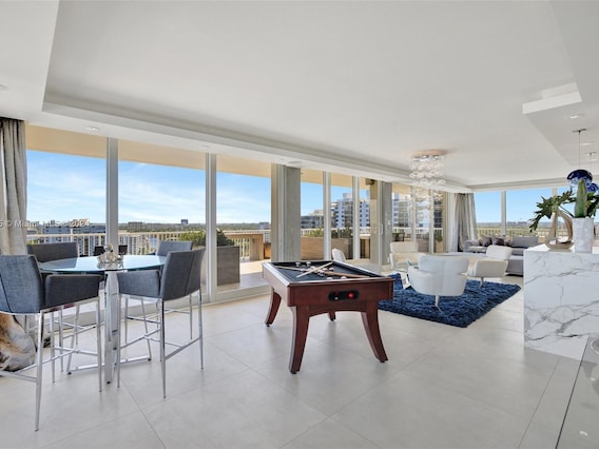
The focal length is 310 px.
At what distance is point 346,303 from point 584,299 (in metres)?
2.19

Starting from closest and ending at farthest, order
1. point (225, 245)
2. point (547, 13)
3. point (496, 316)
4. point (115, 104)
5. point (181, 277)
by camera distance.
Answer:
1. point (547, 13)
2. point (181, 277)
3. point (115, 104)
4. point (496, 316)
5. point (225, 245)

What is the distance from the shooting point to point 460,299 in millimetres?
4903

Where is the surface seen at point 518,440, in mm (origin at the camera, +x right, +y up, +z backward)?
(1264, -1249, -1823)

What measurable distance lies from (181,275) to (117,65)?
1.74m

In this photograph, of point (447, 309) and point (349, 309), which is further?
point (447, 309)

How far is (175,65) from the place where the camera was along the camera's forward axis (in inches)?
96.1

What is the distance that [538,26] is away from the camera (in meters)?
2.00

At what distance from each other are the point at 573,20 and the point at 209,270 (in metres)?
4.71

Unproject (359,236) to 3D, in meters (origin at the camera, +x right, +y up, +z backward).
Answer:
(1.47, -0.31, -7.75)

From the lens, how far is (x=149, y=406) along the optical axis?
2.14 m

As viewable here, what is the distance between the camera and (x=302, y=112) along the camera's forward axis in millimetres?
3548

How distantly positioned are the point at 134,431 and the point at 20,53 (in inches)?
94.7

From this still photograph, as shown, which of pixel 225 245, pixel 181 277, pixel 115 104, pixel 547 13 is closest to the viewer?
pixel 547 13

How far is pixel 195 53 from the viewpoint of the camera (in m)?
2.25

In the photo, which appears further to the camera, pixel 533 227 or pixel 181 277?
pixel 533 227

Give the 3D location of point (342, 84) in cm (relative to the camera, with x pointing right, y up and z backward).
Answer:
(39, 127, -284)

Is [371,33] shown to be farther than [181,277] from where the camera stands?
No

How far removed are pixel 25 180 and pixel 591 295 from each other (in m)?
5.53

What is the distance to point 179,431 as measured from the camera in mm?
1884

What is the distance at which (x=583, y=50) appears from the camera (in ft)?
6.48

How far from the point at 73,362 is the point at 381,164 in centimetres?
629

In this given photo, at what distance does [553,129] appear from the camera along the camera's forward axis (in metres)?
3.63
